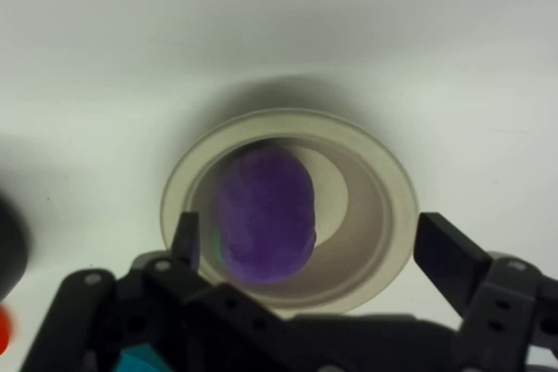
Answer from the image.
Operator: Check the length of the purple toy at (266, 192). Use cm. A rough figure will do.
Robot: ~8 cm
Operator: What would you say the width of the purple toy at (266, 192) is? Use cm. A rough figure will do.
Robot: ~5 cm
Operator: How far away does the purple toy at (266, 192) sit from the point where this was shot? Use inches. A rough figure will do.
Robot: ~9 in
